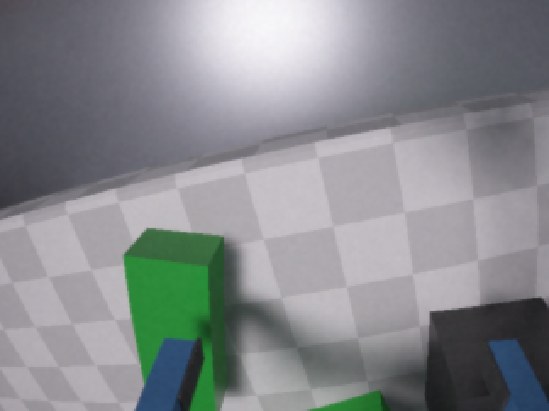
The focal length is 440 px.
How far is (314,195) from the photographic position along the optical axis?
0.155 metres

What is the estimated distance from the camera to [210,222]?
16.4cm

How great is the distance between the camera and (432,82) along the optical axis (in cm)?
101.2

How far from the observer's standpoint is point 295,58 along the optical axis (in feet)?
3.396

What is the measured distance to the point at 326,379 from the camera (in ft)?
0.613

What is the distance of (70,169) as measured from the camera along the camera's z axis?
1220mm

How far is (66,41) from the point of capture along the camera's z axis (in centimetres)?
107.8

